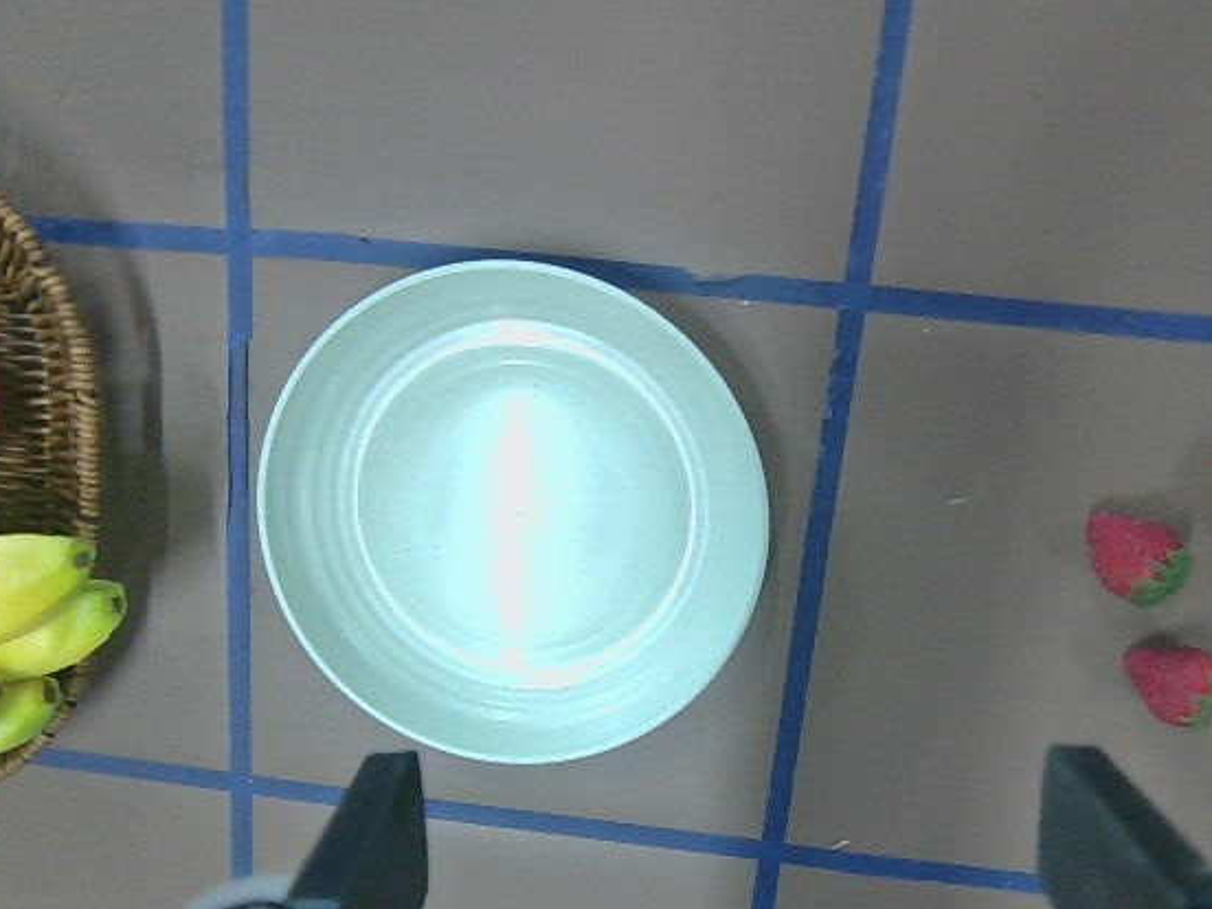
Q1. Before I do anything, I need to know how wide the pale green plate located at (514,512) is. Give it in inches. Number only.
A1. 7.7

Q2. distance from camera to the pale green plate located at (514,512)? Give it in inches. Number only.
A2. 16.1

